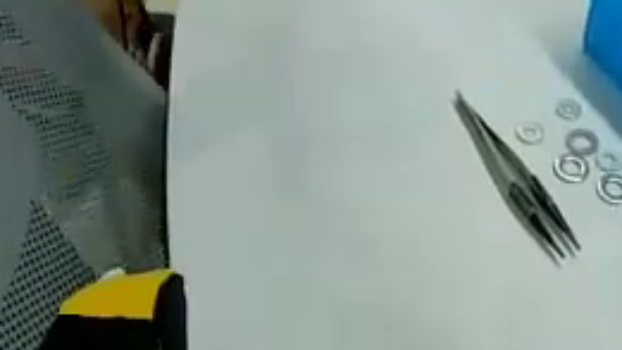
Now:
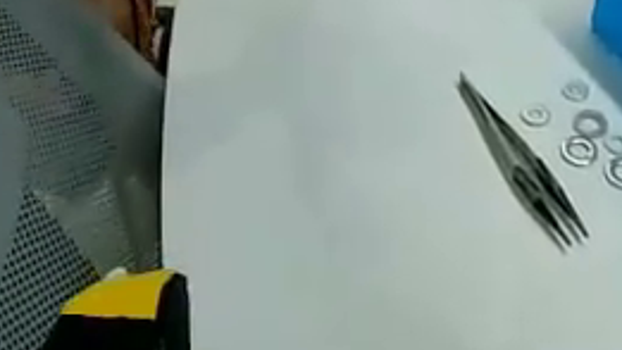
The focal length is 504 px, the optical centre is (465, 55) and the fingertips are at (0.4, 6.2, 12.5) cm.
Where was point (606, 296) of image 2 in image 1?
[598, 307]
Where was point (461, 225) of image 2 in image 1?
[457, 238]
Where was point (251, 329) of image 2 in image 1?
[253, 339]
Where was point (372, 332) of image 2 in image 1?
[371, 341]
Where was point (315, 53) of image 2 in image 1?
[313, 68]
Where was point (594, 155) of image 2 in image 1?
[586, 172]
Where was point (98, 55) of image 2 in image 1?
[102, 67]
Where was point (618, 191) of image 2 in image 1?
[609, 206]
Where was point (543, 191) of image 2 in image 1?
[538, 206]
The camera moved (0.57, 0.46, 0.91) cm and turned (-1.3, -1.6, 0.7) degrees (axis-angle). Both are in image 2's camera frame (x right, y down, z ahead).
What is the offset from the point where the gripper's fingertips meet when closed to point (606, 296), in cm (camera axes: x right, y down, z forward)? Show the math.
Match in image 1: (598, 307)
Lens distortion: too large to triangulate
Depth by eye ≈ 19.2 cm
Right of the camera ≈ 6.0 cm
Down from the camera ≈ 10.3 cm
Offset = (right, down, depth) - fingertips = (6.0, 10.3, 19.2) - (0.4, 6.2, 12.5) = (5.6, 4.1, 6.7) cm
Between the fingers? no
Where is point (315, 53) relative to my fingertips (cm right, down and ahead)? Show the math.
Match in image 1: (313, 68)
Lens distortion: small
Corrected for the turn = (313, 68) rotated by (1.3, 1.6, -0.7) degrees = (328, 58)
Disparity in x = 328 - 315 = 13 px
Pixels from centre = 328 - 465 = -137 px
Depth = (focal length * move right - pixels from centre * move ahead) / disparity = (504 * 0.57 - (-137) * 0.91) / 13 = (287.28 - (-124.67)) / 13 = 411.95 / 13 = 31.7 cm
Right of the camera ≈ -9.7 cm
Down from the camera ≈ -0.1 cm
Offset = (right, down, depth) - fingertips = (-9.7, -0.1, 31.7) - (0.4, 6.2, 12.5) = (-10.1, -6.3, 19.2) cm
Between the fingers? no
